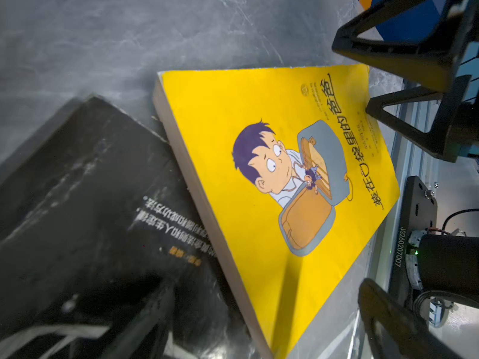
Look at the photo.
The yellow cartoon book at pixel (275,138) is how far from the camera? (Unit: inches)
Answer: ~4.9in.
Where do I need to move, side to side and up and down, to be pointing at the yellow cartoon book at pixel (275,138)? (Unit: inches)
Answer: Right by 0.3in, up by 2.0in.
